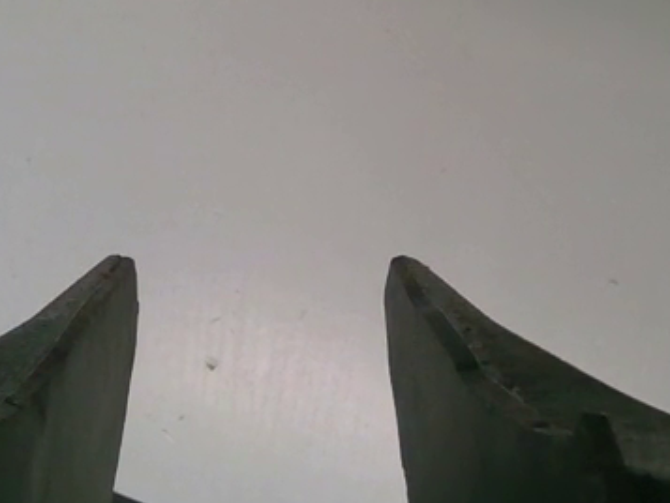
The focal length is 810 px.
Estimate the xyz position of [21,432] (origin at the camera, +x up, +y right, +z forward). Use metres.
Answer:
(-0.018, -0.031, 0.078)

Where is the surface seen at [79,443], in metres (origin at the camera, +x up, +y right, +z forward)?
(-0.025, -0.033, 0.104)

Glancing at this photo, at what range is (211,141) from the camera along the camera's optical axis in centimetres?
31.0

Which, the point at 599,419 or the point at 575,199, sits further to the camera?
the point at 575,199

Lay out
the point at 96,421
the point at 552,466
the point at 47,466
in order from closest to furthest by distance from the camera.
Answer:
the point at 552,466, the point at 47,466, the point at 96,421

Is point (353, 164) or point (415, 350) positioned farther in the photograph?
point (353, 164)

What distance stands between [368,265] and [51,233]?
5.57 inches

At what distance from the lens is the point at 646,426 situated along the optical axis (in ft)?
0.26

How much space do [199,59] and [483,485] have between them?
248mm

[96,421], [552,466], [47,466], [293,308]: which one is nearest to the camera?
[552,466]

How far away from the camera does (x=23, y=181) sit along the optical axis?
0.34m

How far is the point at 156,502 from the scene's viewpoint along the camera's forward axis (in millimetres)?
350

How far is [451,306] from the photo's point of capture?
4.57 inches

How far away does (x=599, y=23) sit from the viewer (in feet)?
0.85

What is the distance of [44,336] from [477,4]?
0.21 meters

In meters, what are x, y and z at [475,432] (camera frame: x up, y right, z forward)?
(-0.019, 0.015, 0.091)

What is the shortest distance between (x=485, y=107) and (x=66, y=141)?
0.17 meters

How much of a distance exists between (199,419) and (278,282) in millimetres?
70

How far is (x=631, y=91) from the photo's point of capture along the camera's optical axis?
0.857 feet

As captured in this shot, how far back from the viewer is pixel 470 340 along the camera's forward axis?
0.11 meters

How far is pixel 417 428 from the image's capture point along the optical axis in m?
0.12

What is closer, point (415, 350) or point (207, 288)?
point (415, 350)

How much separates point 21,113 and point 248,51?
0.362 ft
